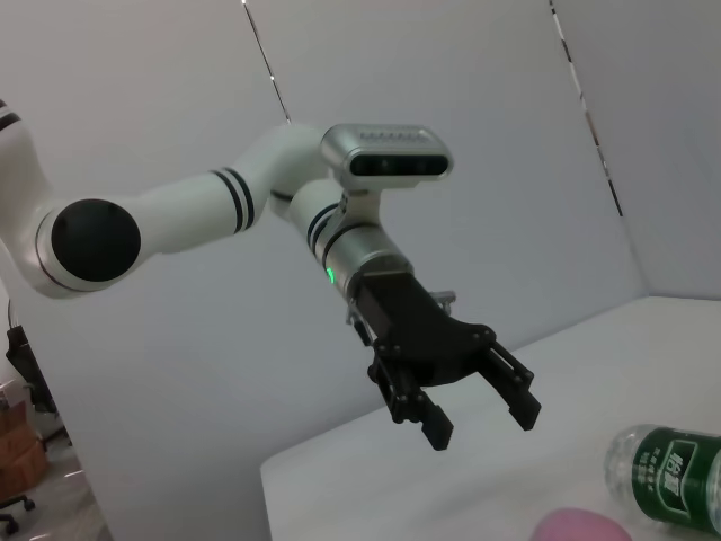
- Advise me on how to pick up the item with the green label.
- Grip it gently around the middle so that it doesn't get crushed or roll away.
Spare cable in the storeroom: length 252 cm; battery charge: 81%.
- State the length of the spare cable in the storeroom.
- 252 cm
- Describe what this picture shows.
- A white robot arm with a black gripper and a silver camera reaches over a white surface, where a clear bottle with a green label lies near a rounded pink object.
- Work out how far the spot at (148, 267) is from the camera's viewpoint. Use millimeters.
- About 881 millimetres from the camera.
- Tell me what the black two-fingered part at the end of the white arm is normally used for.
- Grasping and holding objects
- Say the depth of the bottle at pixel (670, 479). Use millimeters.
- Somewhere near 406 millimetres.
